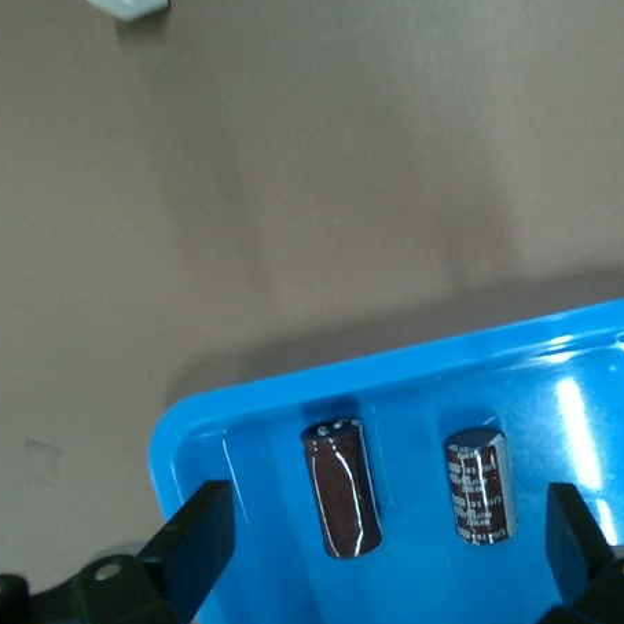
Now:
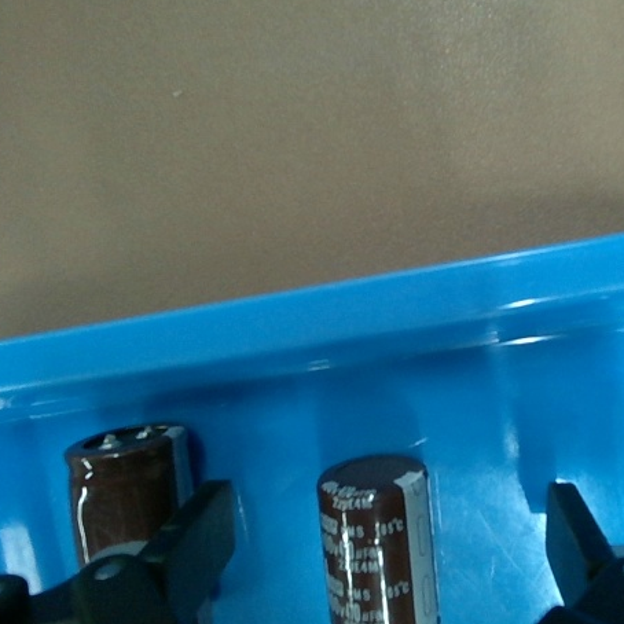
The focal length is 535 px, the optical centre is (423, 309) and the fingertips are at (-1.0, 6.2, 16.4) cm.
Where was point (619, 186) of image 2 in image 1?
[610, 261]
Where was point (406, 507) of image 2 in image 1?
[497, 456]
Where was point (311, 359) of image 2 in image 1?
[432, 378]
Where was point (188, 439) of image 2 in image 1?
[358, 426]
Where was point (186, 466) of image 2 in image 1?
[363, 442]
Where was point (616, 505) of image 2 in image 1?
[616, 450]
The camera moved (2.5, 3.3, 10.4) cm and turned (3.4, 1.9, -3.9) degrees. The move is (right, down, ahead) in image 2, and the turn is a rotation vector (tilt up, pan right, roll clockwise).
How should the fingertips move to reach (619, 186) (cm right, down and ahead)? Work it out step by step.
In image 1: (610, 261)
Lens distortion: small
Corrected for the turn = (610, 261) rotated by (-3.4, -1.9, 3.9) degrees = (592, 305)
Disparity in y = 305 - 186 = 119 px
Pixels from centre = 305 - 309 = -4 px
Depth = (focal length · move down - pixels from centre · move ahead) / disparity = (535 · 3.3 - (-4) · 10.4) / 119 = (1765.5 - (-41.6)) / 119 = 1807.1 / 119 = 15.2 cm
Right of the camera = (x - centre x) · depth / focal length = (619 - 423) · 15.2 / 535 = 5.6 cm
Down from the camera = (y - centre y) · depth / focal length = (186 - 309) · 15.2 / 535 = -3.5 cm
From the fingertips = (right, down, depth) - fingertips = (5.6, -3.5, 15.2) - (-1.0, 6.2, 16.4) = (6.6, -9.7, -1.2) cm
Between the fingers? no
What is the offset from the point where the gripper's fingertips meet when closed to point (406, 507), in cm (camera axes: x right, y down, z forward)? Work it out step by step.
In image 1: (497, 456)
Lens distortion: small
Corrected for the turn = (497, 456) rotated by (-3.4, -1.9, 3.9) degrees = (469, 494)
Disparity in x = 469 - 406 = 63 px
Pixels from centre = 469 - 423 = 46 px
Depth = (focal length · move right - pixels from centre · move ahead) / disparity = (535 · 2.5 - 46 · 10.4) / 63 = (1337.5 - 478.4) / 63 = 859.1 / 63 = 13.6 cm
Right of the camera = (x - centre x) · depth / focal length = (406 - 423) · 13.6 / 535 = -0.4 cm
Down from the camera = (y - centre y) · depth / focal length = (507 - 309) · 13.6 / 535 = 5.0 cm
From the fingertips = (right, down, depth) - fingertips = (-0.4, 5.0, 13.6) - (-1.0, 6.2, 16.4) = (0.6, -1.2, -2.8) cm
Between the fingers? maybe
